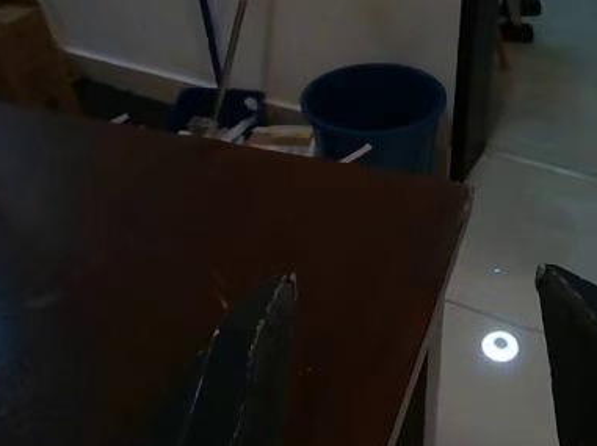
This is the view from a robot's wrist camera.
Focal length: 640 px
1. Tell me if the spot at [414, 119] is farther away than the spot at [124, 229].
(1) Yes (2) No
1
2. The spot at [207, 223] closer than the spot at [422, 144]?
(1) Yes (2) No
1
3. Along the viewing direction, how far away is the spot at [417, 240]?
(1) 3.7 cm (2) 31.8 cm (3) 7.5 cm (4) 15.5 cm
2
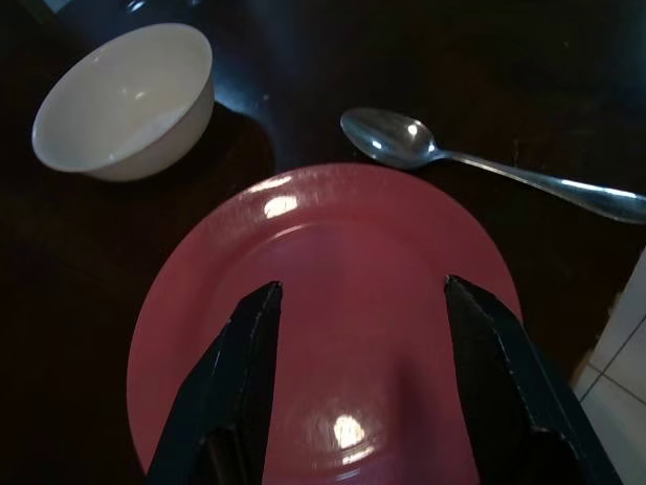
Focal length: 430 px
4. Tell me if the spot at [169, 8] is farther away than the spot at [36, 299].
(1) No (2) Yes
2
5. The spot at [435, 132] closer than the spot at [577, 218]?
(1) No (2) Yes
1
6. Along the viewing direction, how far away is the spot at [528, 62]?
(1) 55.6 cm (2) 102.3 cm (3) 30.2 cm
3
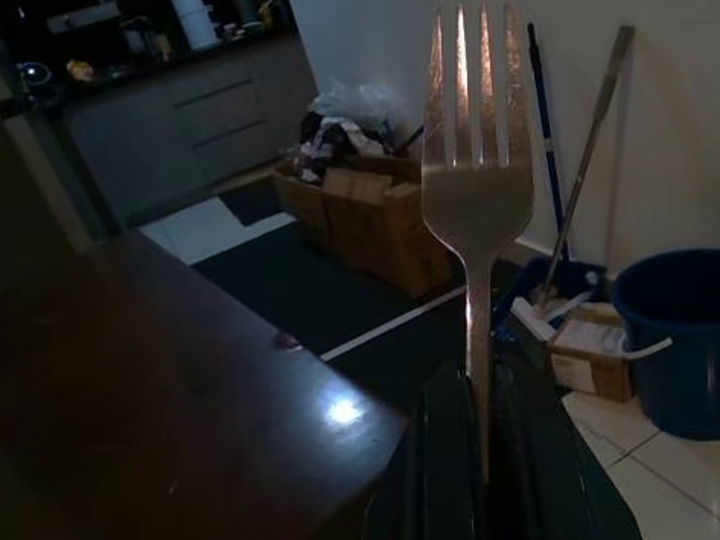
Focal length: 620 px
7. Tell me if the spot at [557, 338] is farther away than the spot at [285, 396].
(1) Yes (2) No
1
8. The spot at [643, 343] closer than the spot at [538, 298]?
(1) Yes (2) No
1
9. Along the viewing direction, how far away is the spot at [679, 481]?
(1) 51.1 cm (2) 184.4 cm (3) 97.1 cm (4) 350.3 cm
3
